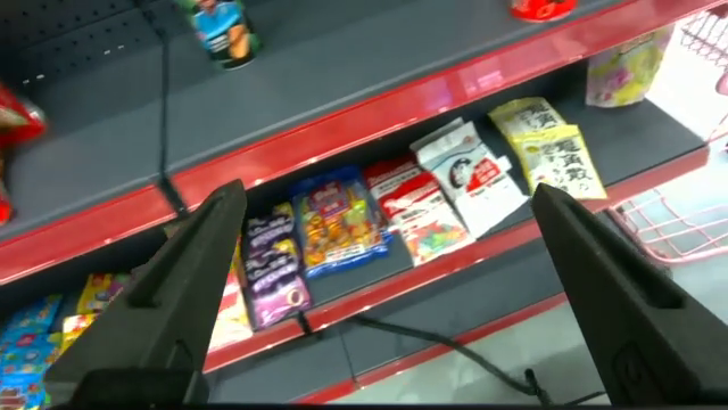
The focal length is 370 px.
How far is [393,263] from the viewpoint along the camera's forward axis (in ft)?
2.39

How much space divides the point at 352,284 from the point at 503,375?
59.7 centimetres

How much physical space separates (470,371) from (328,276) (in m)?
0.58

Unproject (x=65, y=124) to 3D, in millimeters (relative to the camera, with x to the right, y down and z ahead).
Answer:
(-386, -113, 484)

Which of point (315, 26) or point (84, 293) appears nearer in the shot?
point (315, 26)

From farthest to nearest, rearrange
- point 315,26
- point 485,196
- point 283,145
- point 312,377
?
point 312,377
point 485,196
point 315,26
point 283,145

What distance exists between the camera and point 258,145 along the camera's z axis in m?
0.38

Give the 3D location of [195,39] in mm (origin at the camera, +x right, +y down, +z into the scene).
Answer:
(-244, -251, 542)

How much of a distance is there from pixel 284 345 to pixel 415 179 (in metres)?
0.64

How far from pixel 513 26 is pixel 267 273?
0.60 metres

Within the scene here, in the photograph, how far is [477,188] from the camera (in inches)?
29.44

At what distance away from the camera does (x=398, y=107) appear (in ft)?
1.26

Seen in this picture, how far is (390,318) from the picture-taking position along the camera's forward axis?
108.0cm

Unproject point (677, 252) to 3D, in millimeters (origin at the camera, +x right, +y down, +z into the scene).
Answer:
(881, 112, 1046)

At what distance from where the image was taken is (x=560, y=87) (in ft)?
2.95

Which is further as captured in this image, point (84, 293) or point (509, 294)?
point (509, 294)

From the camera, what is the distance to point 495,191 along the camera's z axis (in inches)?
29.32

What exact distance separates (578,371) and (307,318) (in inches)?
31.16

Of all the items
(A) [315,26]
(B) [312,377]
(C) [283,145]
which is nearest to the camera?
(C) [283,145]

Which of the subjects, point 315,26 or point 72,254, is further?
point 315,26

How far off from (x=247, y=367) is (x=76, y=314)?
1.487 feet

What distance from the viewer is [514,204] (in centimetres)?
73.9

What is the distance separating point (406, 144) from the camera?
87.4 centimetres
